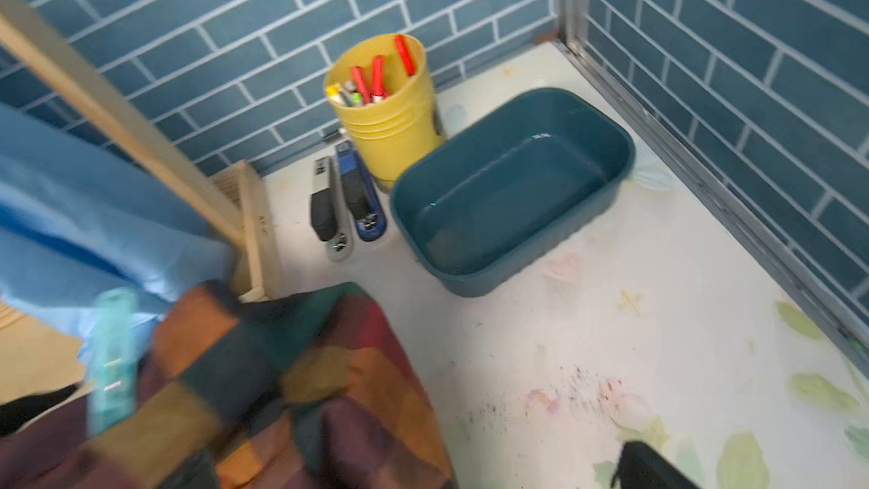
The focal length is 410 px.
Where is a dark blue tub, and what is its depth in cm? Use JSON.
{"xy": [519, 181], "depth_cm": 50.9}
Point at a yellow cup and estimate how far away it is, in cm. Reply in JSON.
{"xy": [393, 131], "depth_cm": 44.9}
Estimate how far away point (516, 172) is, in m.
0.517
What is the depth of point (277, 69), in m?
0.590
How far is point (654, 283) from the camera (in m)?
0.408
